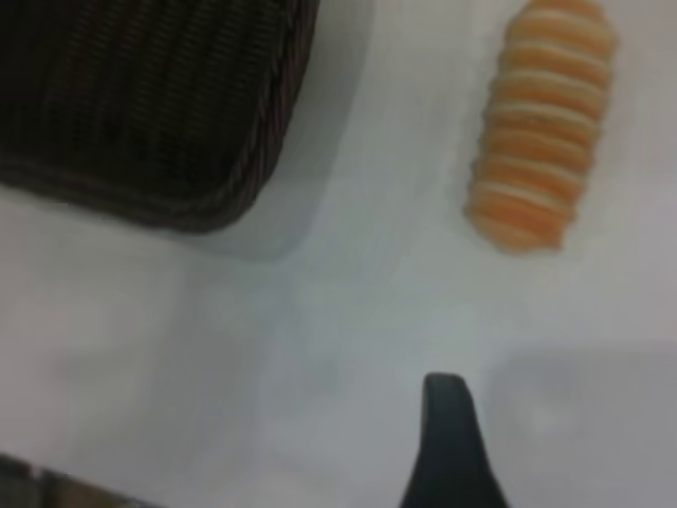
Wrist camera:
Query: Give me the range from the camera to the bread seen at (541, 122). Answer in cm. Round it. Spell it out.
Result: thirty-four centimetres
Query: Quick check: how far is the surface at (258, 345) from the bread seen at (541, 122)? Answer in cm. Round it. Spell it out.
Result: twenty-one centimetres
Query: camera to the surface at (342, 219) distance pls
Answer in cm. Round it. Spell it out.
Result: forty centimetres
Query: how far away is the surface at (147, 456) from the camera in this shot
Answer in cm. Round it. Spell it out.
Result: forty centimetres
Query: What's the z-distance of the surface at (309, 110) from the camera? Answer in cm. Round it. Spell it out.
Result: forty-two centimetres
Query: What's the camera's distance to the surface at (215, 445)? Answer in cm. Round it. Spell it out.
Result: thirty-nine centimetres
